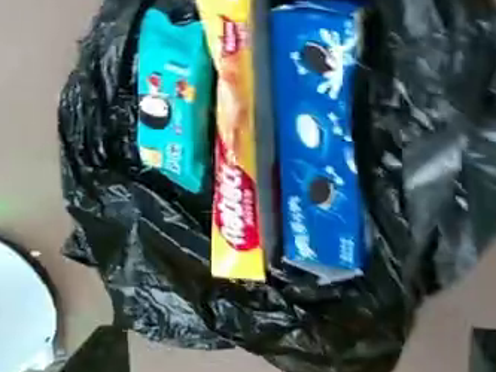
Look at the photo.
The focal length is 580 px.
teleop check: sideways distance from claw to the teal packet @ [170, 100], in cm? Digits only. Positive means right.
-11.4

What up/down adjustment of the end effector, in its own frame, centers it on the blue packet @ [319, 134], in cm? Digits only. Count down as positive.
-3.5

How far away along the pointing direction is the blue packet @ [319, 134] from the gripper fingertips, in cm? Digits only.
20.1

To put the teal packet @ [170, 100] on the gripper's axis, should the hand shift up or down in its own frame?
up

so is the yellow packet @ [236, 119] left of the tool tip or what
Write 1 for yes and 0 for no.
1

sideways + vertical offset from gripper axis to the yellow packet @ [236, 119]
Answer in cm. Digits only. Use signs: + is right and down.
[-5.0, -4.5]

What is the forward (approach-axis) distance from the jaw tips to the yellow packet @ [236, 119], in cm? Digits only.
17.8

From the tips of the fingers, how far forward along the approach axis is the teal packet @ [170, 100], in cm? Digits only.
26.8

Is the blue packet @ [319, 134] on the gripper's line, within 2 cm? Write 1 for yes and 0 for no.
0

